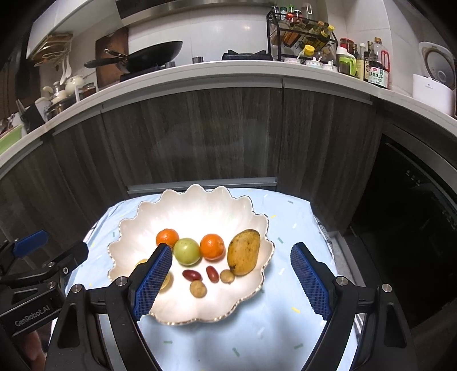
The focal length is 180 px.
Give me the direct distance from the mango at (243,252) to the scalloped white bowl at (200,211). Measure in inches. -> Straight line: 6.1 in.
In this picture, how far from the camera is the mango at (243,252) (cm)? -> Roughly 25.4 cm.
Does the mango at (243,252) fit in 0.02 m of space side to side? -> No
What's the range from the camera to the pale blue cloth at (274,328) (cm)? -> About 19.6 cm.
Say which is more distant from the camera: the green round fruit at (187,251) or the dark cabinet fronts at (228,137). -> The dark cabinet fronts, by depth.
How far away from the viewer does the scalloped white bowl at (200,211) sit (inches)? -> It's 14.6 in away.
